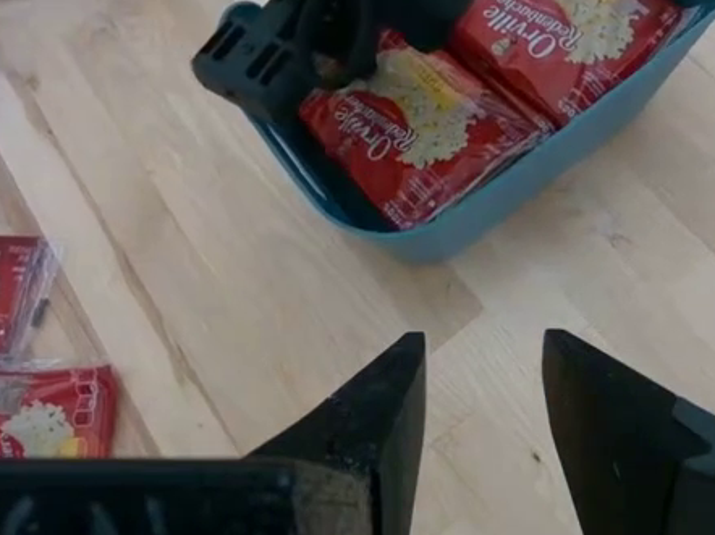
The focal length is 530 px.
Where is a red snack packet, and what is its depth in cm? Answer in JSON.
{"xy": [419, 131], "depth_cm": 32.3}
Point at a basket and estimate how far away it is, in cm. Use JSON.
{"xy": [455, 225], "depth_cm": 29.0}
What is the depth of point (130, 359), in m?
0.37
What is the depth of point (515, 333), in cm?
34.7
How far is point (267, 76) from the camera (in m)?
0.25
